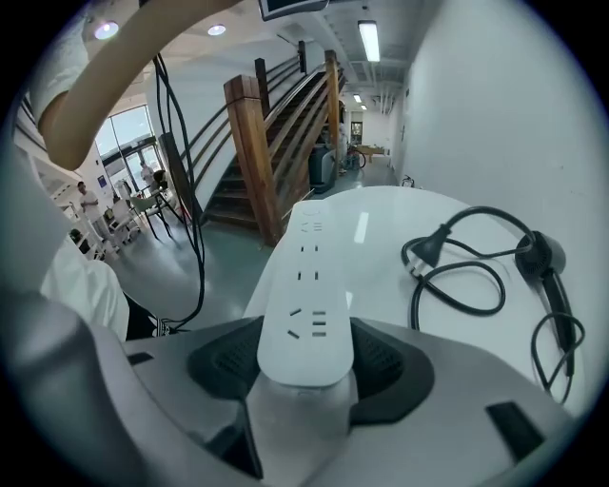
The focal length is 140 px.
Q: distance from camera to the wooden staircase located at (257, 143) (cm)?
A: It's 76.2 cm away.
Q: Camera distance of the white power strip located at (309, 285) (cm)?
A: That's 10.3 cm.
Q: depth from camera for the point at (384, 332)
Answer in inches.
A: Somewhere near 2.6 in.
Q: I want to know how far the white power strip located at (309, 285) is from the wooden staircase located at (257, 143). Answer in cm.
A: 99.8 cm
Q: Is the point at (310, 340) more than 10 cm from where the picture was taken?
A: Nope
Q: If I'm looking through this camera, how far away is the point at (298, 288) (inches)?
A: Close to 4.0 in.
